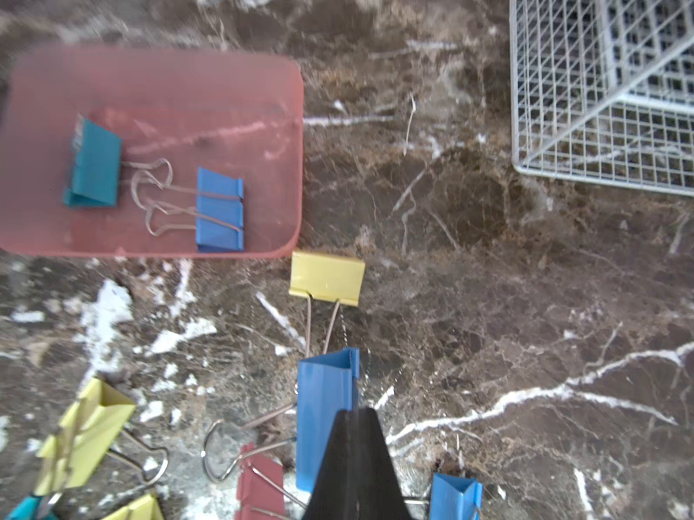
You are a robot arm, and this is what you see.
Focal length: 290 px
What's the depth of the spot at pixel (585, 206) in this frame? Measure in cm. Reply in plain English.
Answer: Looking through the camera, the spot at pixel (585, 206) is about 24.6 cm away.
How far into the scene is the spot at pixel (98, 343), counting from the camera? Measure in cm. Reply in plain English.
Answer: Seen from the camera, the spot at pixel (98, 343) lies at a depth of 20.2 cm.
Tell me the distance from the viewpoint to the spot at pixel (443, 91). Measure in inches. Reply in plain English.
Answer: The distance from the camera to the spot at pixel (443, 91) is 10.1 in.
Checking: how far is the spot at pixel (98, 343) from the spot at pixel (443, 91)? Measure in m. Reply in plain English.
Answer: As the crow flies, the spot at pixel (98, 343) to the spot at pixel (443, 91) is 0.324 m.
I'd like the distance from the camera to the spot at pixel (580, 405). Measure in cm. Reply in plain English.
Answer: The z-distance from the camera to the spot at pixel (580, 405) is 21.7 cm.
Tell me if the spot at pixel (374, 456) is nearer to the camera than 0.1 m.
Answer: yes
